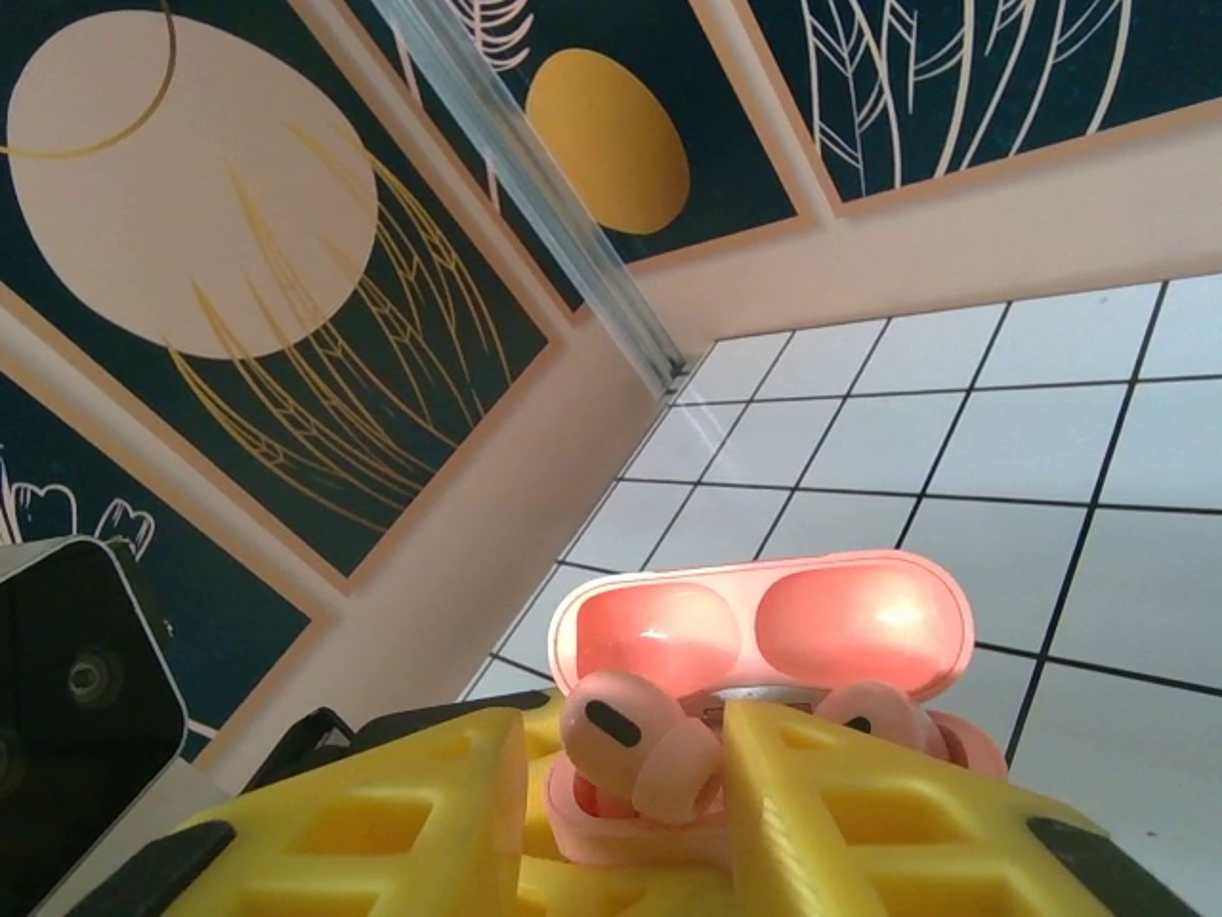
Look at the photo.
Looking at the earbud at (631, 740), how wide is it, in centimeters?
1.4 centimetres
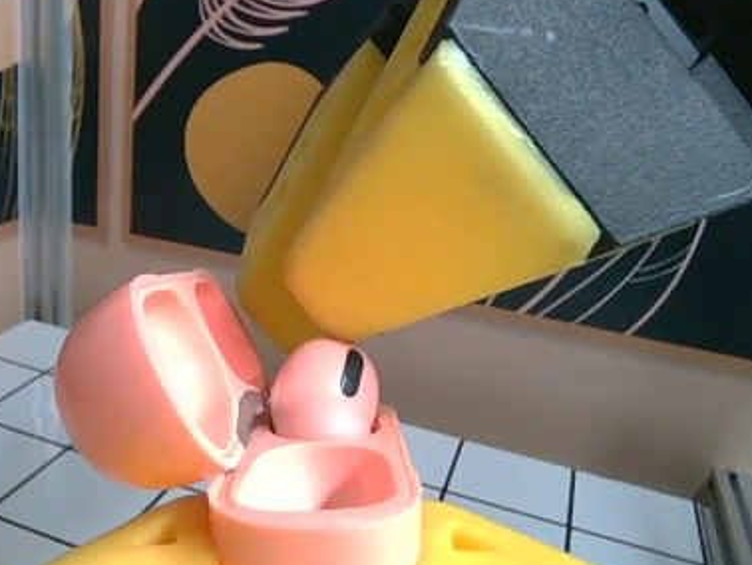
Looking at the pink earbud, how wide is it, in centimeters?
1.4 centimetres
